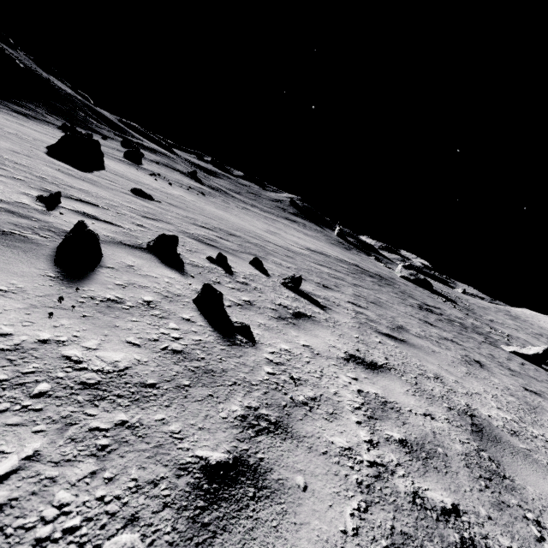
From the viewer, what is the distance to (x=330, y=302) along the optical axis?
5.69 meters

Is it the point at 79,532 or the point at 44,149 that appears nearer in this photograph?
the point at 79,532

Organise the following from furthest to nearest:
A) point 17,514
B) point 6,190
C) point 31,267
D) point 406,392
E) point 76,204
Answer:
point 76,204
point 6,190
point 406,392
point 31,267
point 17,514

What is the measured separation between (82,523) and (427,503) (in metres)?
1.47

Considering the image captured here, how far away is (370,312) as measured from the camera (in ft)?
22.1

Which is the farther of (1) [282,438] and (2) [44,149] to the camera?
(2) [44,149]

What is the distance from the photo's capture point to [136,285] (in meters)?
2.35

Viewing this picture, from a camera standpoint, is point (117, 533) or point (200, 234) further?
point (200, 234)

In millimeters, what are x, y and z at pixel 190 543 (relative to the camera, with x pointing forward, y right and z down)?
(793, -242, 779)

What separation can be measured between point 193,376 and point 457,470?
1759mm

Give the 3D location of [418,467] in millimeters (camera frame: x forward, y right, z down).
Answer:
(1586, 835, 1123)

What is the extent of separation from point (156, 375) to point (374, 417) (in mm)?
1501

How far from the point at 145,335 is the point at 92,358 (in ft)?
1.27

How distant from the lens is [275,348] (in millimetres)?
2334

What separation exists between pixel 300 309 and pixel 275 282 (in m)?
1.24

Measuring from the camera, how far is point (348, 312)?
219 inches

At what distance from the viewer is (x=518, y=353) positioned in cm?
1436

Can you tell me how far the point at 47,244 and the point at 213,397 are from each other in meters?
2.10

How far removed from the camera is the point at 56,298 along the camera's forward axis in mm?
1668

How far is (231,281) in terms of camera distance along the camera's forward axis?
12.6 feet

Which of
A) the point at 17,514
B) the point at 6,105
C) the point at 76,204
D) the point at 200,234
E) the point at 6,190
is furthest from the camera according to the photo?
the point at 6,105

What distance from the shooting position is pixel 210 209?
56.3ft

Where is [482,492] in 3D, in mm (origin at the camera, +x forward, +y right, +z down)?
(1622, 1234, 1295)
